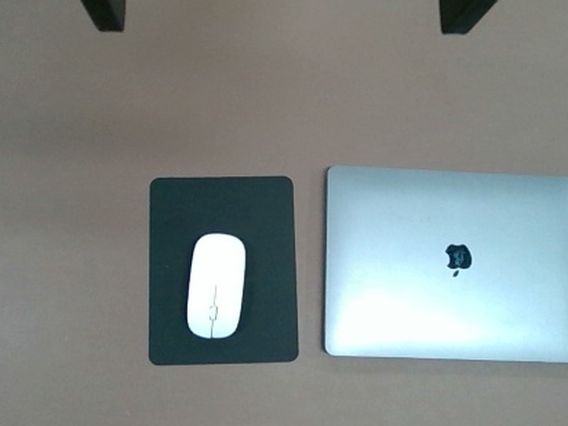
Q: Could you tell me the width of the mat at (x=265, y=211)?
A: Looks like 0.163m.
